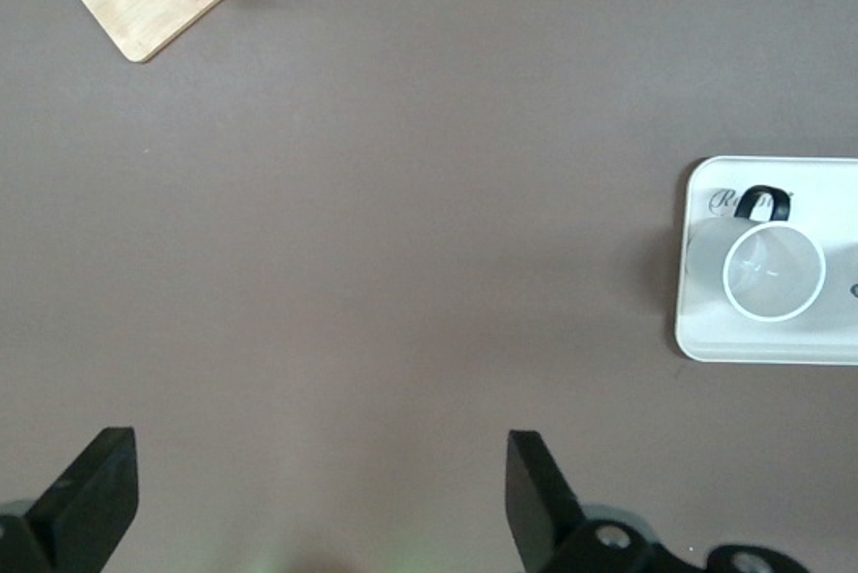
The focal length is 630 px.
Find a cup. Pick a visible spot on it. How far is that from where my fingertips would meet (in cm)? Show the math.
Where the fingertips would meet: pixel (320, 465), depth ≈ 16.4 cm
Cup: pixel (774, 273), depth ≈ 65.3 cm
Ahead = object depth - fingertip depth = 65.3 - 16.4 = 48.9 cm
Right of the fingertips ≈ 44.4 cm
Down from the fingertips ≈ -1.4 cm
Straight-line distance = sqrt(ahead^2 + right^2 + down^2) = sqrt(48.9^2 + 44.4^2 + (-1.4)^2) = 66.1 cm
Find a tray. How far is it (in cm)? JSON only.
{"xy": [694, 327], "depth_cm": 67.7}
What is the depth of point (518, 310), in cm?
68.3
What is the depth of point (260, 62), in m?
0.66
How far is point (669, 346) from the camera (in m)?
0.68
